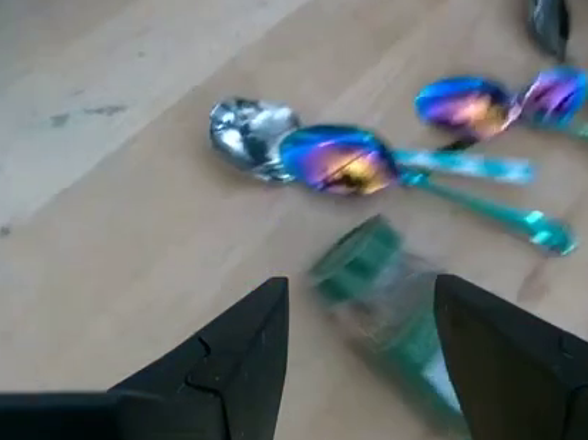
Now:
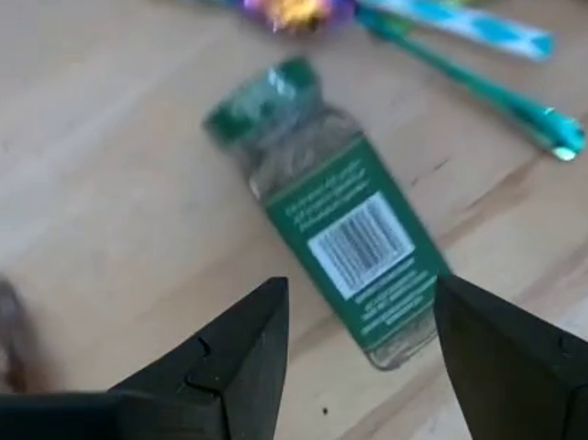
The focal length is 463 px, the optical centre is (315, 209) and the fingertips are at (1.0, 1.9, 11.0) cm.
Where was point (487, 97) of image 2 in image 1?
[501, 219]
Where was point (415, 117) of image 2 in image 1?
[449, 245]
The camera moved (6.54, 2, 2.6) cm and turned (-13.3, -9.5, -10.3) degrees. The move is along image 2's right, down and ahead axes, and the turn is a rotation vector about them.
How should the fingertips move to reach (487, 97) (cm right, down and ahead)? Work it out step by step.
Match in image 1: (501, 219)
Lens distortion: small
With the camera's turn undone = (501, 219) rotated by (13.3, 9.5, 10.3) degrees = (606, 151)
Shift in x = 606 - 487 = 119 px
Pixels from centre = 606 - 315 = 291 px
Depth = (focal length * move right - pixels from centre * move ahead) / shift = (463 * 6.54 - 291 * 2.6) / 119 = (3028.02 - 756.6) / 119 = 2271.42 / 119 = 19.1 cm
Right of the camera = (x - centre x) * depth / focal length = (487 - 315) * 19.1 / 463 = 7.1 cm
Down from the camera = (y - centre y) * depth / focal length = (97 - 209) * 19.1 / 463 = -4.6 cm
Offset = (right, down, depth) - fingertips = (7.1, -4.6, 19.1) - (1.0, 1.9, 11.0) = (6.1, -6.5, 8.1) cm
Between the fingers? no
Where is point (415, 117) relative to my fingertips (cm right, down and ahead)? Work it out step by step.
Match in image 1: (449, 245)
Lens distortion: small
With the camera's turn undone = (449, 245) rotated by (13.3, 9.5, 10.3) degrees = (538, 169)
Shift in x = 538 - 415 = 123 px
Pixels from centre = 538 - 315 = 223 px
Depth = (focal length * move right - pixels from centre * move ahead) / shift = (463 * 6.54 - 223 * 2.6) / 123 = (3028.02 - 579.8) / 123 = 2448.22 / 123 = 19.9 cm
Right of the camera = (x - centre x) * depth / focal length = (415 - 315) * 19.9 / 463 = 4.3 cm
Down from the camera = (y - centre y) * depth / focal length = (117 - 209) * 19.9 / 463 = -4.0 cm
Offset = (right, down, depth) - fingertips = (4.3, -4.0, 19.9) - (1.0, 1.9, 11.0) = (3.3, -5.9, 8.9) cm
Between the fingers? no
